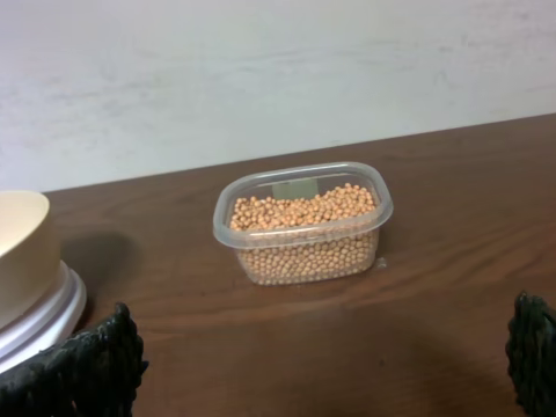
Query: How far do I shift left or right to line up with the bowl near <4, 268>?
(A) 0.224 m left (B) 0.224 m right
Result: A
Query: How far does the bowl near <4, 268> lie from the point of view of this shot?
(A) 0.066 m (B) 0.033 m (C) 0.265 m (D) 0.132 m
Result: C
